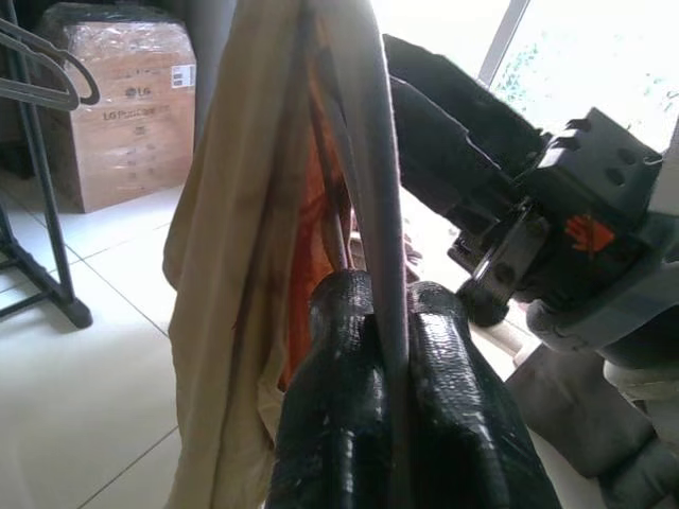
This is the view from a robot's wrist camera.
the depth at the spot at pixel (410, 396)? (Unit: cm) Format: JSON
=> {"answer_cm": 6.4}
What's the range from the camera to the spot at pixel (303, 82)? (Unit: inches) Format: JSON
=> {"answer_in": 4.3}
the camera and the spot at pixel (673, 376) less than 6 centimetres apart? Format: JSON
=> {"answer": false}
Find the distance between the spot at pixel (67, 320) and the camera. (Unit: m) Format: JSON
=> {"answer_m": 0.962}
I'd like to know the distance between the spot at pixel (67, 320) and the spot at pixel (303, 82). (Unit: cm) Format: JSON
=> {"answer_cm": 107.1}
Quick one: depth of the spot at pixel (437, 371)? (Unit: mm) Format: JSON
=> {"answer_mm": 62}
